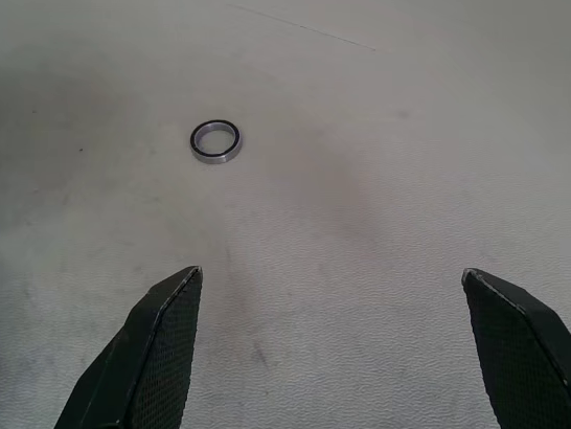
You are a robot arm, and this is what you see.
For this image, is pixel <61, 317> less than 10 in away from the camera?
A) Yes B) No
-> A
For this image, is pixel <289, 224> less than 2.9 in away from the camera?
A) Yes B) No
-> B
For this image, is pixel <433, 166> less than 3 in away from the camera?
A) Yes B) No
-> B
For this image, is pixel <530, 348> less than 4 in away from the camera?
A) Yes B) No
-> A
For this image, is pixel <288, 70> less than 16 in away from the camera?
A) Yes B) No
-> A
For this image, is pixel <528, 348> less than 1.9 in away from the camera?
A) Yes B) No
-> B
